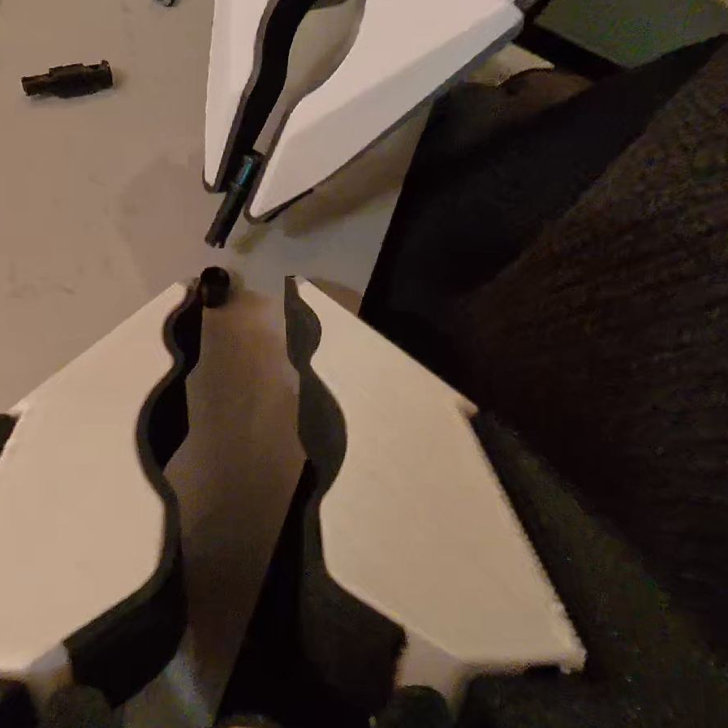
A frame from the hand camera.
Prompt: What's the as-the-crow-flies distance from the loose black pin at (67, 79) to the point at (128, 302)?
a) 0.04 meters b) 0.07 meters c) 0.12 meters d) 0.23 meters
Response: b)

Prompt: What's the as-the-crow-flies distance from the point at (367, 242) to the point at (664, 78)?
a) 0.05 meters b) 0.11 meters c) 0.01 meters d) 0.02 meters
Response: b)

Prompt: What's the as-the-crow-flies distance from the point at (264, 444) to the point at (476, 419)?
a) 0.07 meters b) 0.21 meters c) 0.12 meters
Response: a)

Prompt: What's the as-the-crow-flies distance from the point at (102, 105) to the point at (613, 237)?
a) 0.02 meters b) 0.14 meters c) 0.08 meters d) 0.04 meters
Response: b)

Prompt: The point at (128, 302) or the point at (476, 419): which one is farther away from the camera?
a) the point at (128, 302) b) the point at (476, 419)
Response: a)

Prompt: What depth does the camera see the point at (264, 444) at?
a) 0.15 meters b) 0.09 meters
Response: a)

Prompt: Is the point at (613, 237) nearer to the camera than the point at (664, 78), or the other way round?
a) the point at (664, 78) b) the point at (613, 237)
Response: b)

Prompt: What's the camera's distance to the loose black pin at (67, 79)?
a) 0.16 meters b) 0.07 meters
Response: a)

